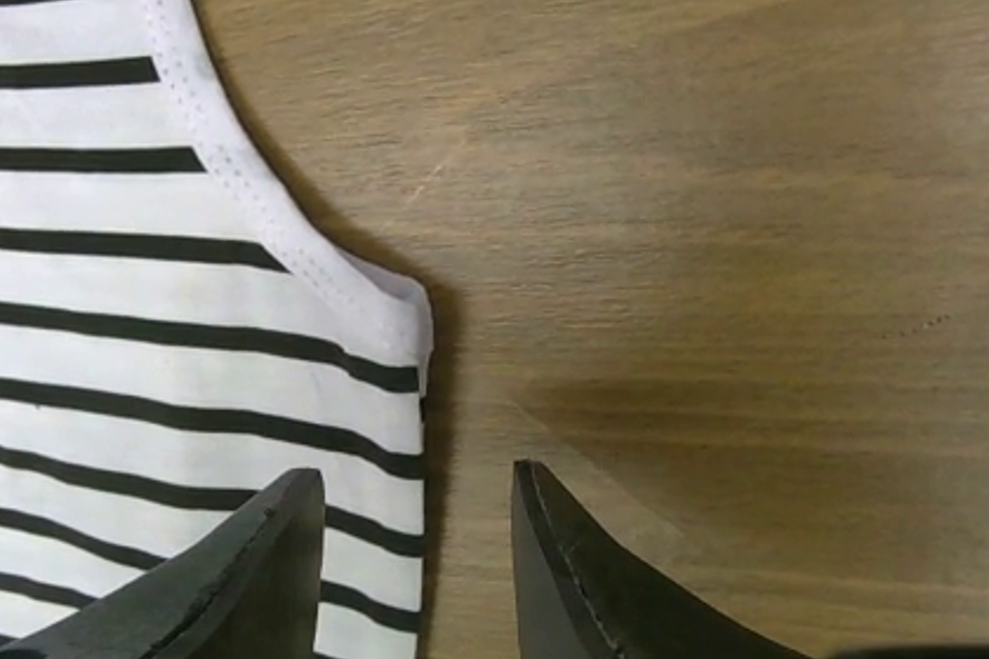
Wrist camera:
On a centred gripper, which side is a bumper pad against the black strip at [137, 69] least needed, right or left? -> right
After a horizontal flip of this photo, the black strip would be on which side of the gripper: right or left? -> right
